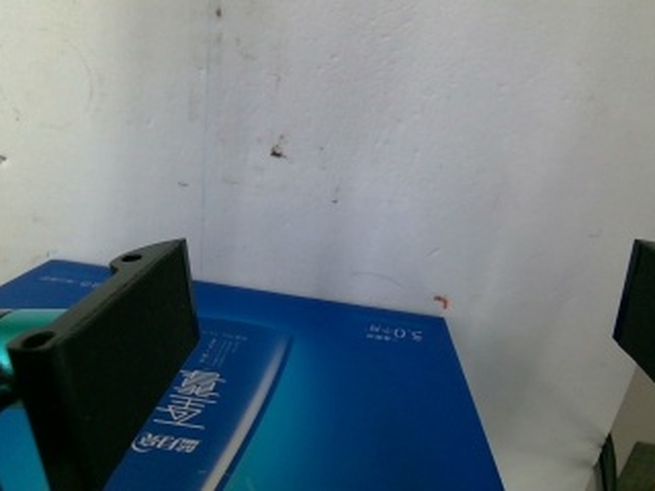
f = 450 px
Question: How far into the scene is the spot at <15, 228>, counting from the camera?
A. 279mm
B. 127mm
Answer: A

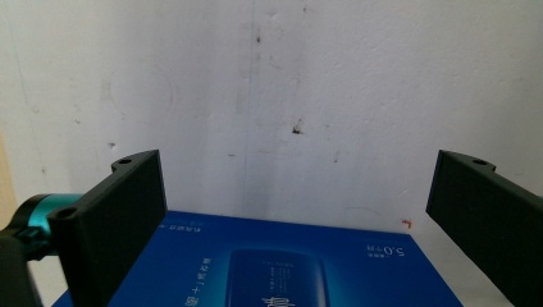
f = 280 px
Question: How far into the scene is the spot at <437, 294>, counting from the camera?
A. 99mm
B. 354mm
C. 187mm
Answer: C

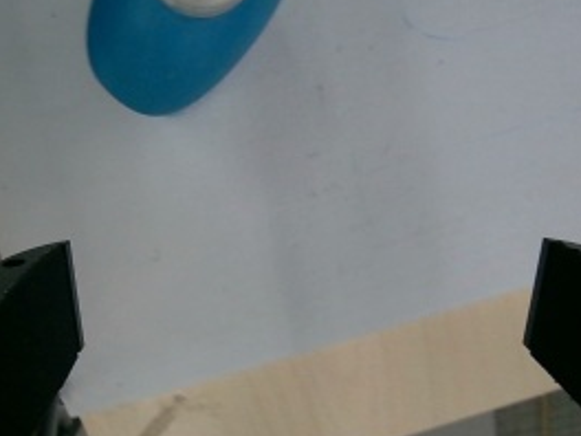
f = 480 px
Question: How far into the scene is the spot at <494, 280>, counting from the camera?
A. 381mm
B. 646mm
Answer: A

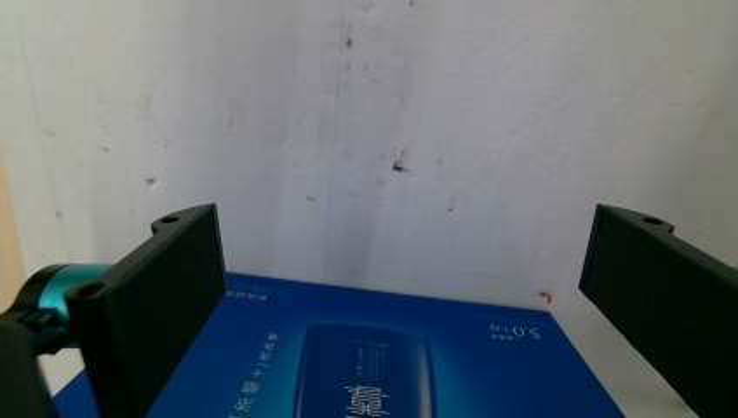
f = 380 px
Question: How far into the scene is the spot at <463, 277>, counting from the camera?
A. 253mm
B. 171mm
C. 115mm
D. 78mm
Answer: A

